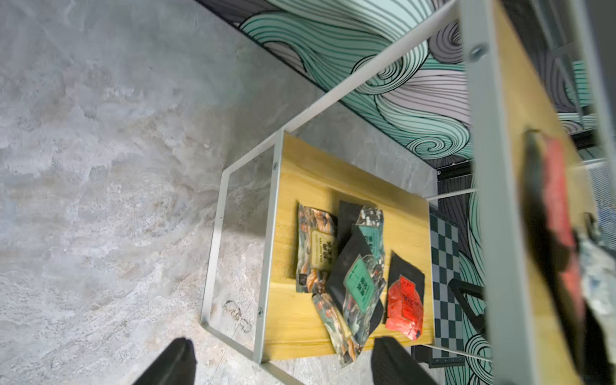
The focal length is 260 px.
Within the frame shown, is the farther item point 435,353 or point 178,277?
point 435,353

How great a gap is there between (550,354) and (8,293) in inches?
15.45

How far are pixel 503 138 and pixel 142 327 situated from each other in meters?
0.363

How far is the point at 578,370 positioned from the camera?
0.400ft

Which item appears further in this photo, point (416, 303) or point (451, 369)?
point (451, 369)

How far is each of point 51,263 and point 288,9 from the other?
47.0cm

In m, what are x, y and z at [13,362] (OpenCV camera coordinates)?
(-0.277, 0.150, 0.211)

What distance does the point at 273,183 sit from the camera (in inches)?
9.88

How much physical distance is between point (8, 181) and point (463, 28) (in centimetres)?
38.8

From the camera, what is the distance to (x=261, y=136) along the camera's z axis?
1.456ft

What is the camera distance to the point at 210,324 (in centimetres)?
33.3

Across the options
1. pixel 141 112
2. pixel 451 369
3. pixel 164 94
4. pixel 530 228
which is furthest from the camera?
pixel 451 369

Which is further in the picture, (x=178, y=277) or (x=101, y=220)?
(x=178, y=277)

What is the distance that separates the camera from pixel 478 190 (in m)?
0.113

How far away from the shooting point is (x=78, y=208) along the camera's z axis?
26.3 centimetres

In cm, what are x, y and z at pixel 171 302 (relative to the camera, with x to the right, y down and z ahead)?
(-17.2, 13.0, 30.7)

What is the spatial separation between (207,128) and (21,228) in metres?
0.234

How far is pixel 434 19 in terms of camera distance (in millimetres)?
151

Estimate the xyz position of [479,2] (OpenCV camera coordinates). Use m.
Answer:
(0.079, -0.082, 0.132)

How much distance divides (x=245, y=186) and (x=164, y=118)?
14.4 cm

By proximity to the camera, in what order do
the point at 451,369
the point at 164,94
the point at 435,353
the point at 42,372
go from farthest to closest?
the point at 451,369, the point at 435,353, the point at 164,94, the point at 42,372

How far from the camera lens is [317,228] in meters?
0.265

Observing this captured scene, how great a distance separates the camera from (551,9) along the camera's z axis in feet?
0.909
